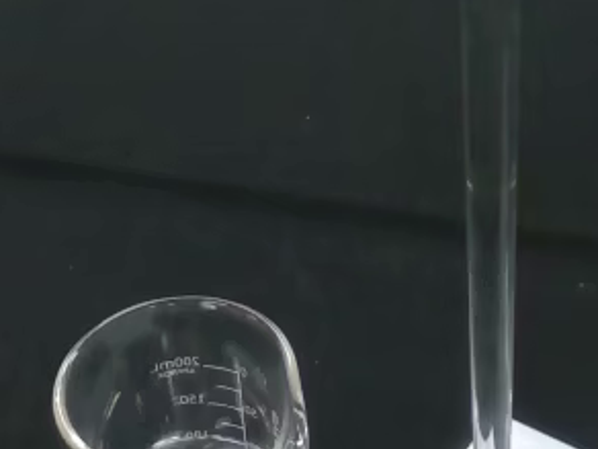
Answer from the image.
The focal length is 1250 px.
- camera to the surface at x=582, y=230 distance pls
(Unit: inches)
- 21.2 inches, roughly.
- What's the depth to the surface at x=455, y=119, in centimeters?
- 60.5 centimeters or so.
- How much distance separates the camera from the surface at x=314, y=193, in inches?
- Depth: 22.2 inches.
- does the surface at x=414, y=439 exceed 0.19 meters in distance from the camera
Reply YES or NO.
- YES
